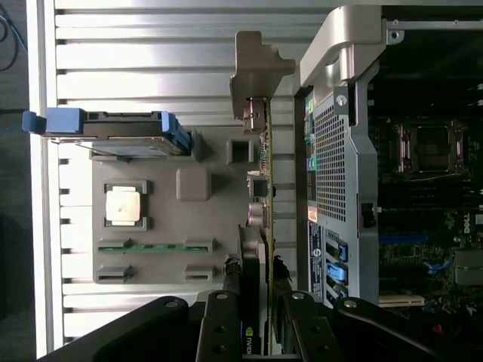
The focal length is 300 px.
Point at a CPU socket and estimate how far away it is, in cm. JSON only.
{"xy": [430, 146], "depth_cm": 38.7}
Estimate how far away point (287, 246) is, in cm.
40.4
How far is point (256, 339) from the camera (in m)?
0.13
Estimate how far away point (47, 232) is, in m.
0.40
